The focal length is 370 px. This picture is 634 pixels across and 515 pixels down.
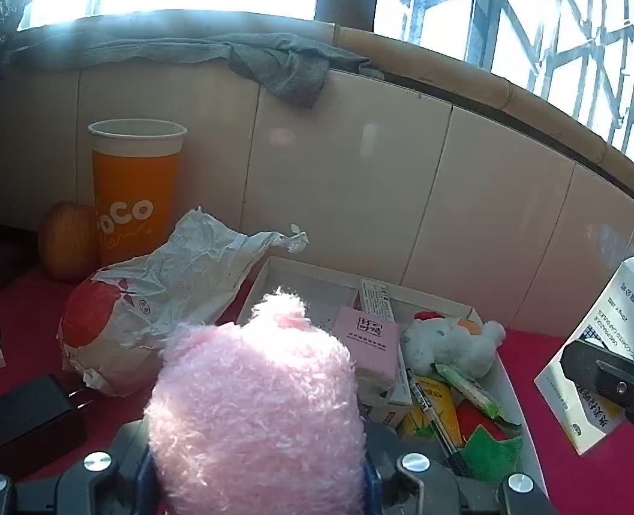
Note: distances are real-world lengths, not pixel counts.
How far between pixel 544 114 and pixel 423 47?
0.184m

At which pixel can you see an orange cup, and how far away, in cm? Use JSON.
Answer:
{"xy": [135, 187], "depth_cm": 27.3}

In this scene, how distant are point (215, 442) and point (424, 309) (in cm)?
36.8

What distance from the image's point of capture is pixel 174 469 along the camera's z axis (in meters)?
0.070

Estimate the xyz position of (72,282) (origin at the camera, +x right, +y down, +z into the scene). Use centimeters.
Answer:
(-24.9, 2.1, 31.9)

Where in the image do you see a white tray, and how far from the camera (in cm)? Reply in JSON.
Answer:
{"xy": [508, 386], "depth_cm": 29.7}

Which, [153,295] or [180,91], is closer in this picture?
[153,295]

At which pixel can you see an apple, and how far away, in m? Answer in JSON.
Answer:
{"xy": [66, 242], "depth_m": 0.298}

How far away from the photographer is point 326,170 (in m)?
0.375

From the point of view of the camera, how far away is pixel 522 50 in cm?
53.9

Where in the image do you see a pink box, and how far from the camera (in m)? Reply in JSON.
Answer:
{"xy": [365, 335], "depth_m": 0.245}

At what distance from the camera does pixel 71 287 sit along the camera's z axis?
1.034ft

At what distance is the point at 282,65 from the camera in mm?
316

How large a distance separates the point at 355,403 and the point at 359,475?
0.019 metres

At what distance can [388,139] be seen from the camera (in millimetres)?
366

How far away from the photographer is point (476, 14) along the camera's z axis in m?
0.445

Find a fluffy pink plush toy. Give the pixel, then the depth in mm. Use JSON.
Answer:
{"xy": [257, 442], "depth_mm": 72}

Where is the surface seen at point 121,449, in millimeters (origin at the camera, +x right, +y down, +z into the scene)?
(-47, 47, 73)

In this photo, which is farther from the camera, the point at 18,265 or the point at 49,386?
the point at 18,265

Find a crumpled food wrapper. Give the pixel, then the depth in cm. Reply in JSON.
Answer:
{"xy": [164, 296], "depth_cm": 22.3}

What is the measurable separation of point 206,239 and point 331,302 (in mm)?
209

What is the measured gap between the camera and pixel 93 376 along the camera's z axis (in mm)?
187

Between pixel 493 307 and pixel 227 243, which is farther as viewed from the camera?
pixel 493 307
